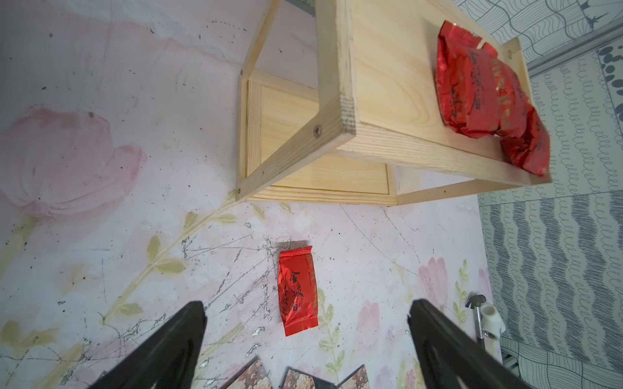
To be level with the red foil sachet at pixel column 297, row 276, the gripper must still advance 6.2 inches.
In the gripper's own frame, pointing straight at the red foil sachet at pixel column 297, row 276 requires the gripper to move down.
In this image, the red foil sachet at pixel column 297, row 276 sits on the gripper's left.
